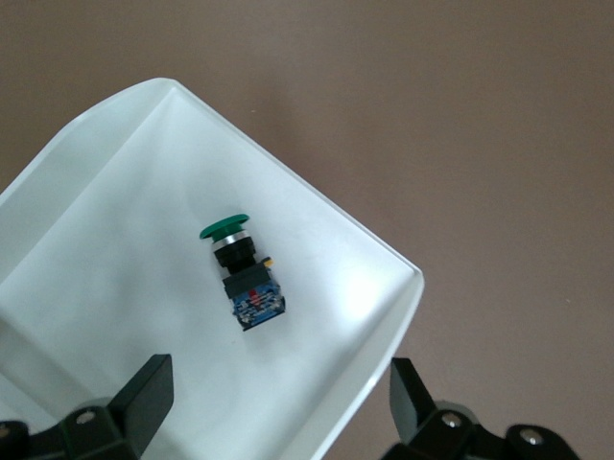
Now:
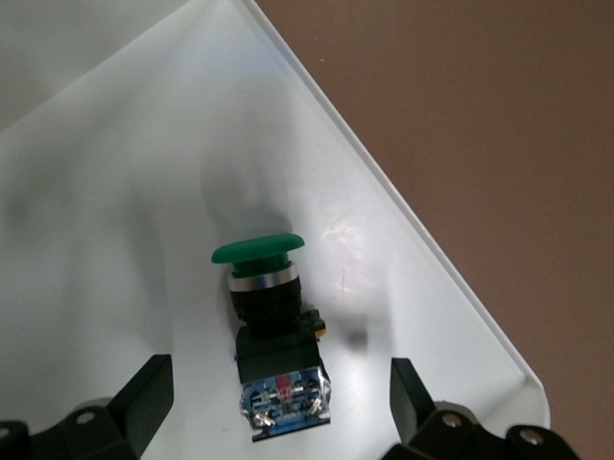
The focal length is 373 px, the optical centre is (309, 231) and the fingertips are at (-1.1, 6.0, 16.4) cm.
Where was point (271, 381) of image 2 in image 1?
[245, 294]
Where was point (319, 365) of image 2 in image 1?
[272, 280]
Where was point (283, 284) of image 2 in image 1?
[240, 239]
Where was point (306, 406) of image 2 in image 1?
[269, 305]
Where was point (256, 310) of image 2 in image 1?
[228, 257]
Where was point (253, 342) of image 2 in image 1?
[231, 275]
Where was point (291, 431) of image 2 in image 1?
[263, 321]
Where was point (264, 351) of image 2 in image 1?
[237, 278]
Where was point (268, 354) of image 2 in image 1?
[240, 279]
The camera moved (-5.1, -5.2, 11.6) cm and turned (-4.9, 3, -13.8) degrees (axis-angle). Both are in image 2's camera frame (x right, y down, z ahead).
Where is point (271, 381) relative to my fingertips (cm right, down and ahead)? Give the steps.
Same point in image 1: (245, 294)
Lens distortion: small
With the camera's turn undone = (245, 294) rotated by (4.9, -3, 13.8) degrees = (216, 243)
Shift in y = 243 - 381 = -138 px
Pixels from centre = 243 - 231 = 12 px
Depth = (focal length * move down - pixels from centre * move ahead) / shift = (373 * (-5.2) - 12 * 11.6) / (-138) = (-1939.6 - 139.2) / (-138) = -2078.8 / (-138) = 15.1 cm
Right of the camera = (x - centre x) * depth / focal length = (271 - 309) * 15.1 / 373 = -1.5 cm
Down from the camera = (y - centre y) * depth / focal length = (381 - 231) * 15.1 / 373 = 6.1 cm
Offset = (right, down, depth) - fingertips = (-1.5, 6.1, 15.1) - (-1.1, 6.0, 16.4) = (-0.4, 0.1, -1.3) cm
Between the fingers? yes
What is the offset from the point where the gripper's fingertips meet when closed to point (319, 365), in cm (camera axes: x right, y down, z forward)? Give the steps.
Same point in image 1: (272, 280)
Lens distortion: small
With the camera's turn undone = (272, 280) rotated by (4.9, -3, 13.8) degrees = (246, 236)
Shift in y = 236 - 365 = -129 px
Pixels from centre = 236 - 231 = 5 px
Depth = (focal length * move down - pixels from centre * move ahead) / shift = (373 * (-5.2) - 5 * 11.6) / (-129) = (-1939.6 - 58) / (-129) = -1997.6 / (-129) = 15.5 cm
Right of the camera = (x - centre x) * depth / focal length = (319 - 309) * 15.5 / 373 = 0.4 cm
Down from the camera = (y - centre y) * depth / focal length = (365 - 231) * 15.5 / 373 = 5.6 cm
Offset = (right, down, depth) - fingertips = (0.4, 5.6, 15.5) - (-1.1, 6.0, 16.4) = (1.5, -0.4, -0.9) cm
Between the fingers? yes
